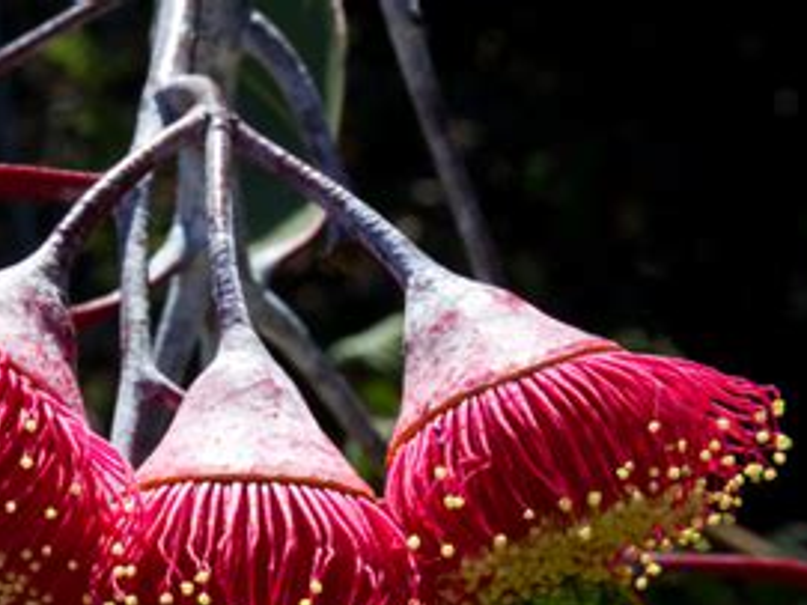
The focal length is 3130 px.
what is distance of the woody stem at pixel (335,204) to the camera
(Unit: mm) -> ~358 mm.
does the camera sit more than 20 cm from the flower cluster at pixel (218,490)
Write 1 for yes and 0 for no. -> 1
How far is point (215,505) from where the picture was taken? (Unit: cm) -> ~33.4 cm.
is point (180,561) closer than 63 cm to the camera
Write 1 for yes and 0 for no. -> 1
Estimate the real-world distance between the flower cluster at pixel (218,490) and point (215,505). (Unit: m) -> ~0.002 m.
